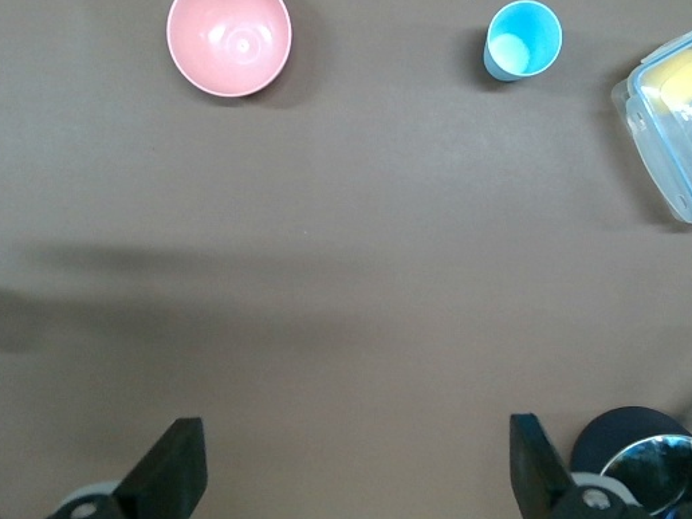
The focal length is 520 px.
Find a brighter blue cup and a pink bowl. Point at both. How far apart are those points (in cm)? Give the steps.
Brighter blue cup: at (526, 32), depth ~ 58.4 cm
Pink bowl: at (227, 23), depth ~ 58.3 cm
Gap in the image plane ~ 33.8 cm
Depth gap = 58.4 - 58.3 = 0.1 cm
Total distance = sqrt(gap in the image plane**2 + depth gap**2) = sqrt(33.8**2 + 0.1**2) = 33.8 cm
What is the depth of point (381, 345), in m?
0.641
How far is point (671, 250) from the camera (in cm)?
63.0
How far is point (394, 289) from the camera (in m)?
0.633
